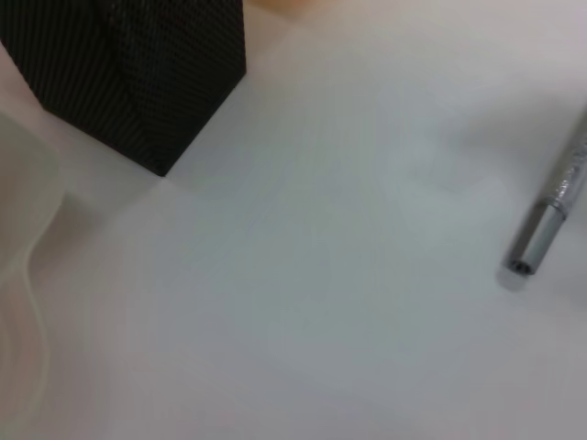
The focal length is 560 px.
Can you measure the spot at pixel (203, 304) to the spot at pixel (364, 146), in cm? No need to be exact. Straight line: 11cm.
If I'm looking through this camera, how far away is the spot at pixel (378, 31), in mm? It's about 291mm away.
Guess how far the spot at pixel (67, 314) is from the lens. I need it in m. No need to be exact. 0.23m.
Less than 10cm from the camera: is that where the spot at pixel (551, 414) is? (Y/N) N
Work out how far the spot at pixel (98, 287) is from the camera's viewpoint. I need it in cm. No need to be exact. Its depth is about 23cm.
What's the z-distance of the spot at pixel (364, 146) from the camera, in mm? Maybe 265mm.
